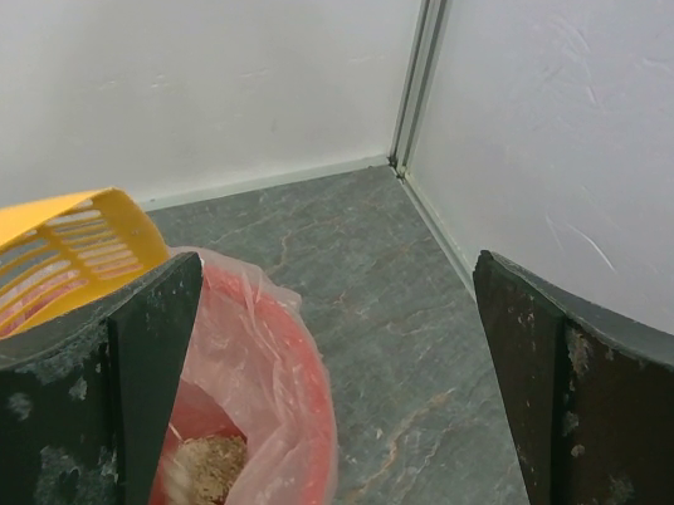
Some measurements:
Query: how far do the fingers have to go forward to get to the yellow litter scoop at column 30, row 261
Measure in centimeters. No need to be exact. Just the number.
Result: 3
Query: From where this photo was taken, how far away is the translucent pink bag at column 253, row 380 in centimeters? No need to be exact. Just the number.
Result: 37
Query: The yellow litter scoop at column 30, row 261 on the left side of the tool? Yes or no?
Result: Yes.
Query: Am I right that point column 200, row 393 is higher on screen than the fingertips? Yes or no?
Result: No.
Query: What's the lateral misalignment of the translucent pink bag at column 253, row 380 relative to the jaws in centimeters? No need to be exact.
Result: left by 6
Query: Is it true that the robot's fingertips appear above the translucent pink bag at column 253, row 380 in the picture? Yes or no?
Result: Yes.
